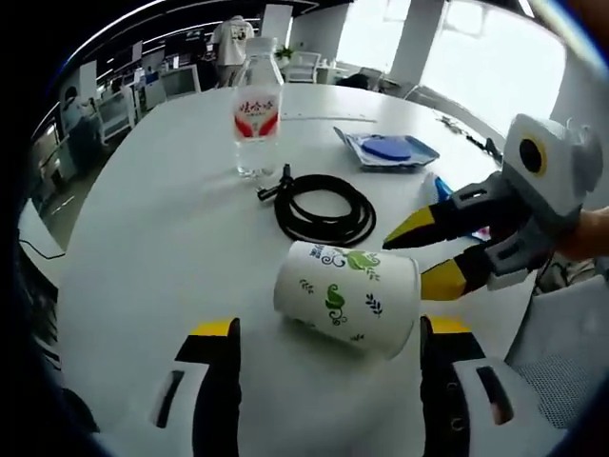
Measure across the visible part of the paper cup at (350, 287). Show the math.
True span ~ 5.6 cm
Edge pixels: (332, 336), (365, 251)
Span in the image = sqrt((365 - 332)**2 + (336 - 251)**2) = 91 px
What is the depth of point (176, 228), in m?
0.175
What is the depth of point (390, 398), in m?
0.111
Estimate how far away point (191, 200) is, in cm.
20.4
